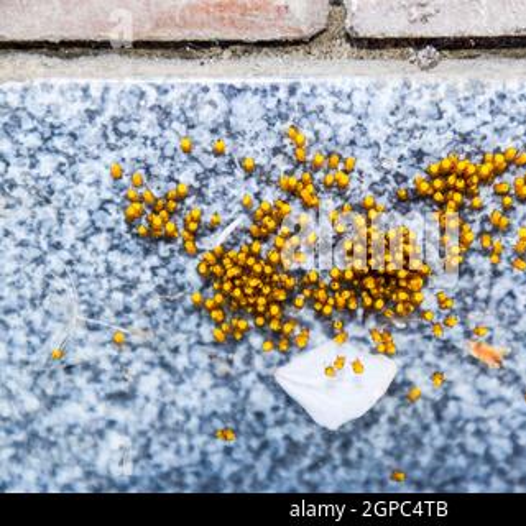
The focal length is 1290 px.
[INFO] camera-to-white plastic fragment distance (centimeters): 17.0
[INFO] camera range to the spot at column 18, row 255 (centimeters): 17.1
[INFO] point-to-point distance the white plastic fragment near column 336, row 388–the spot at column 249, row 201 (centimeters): 2.7
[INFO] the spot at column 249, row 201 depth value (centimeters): 16.7
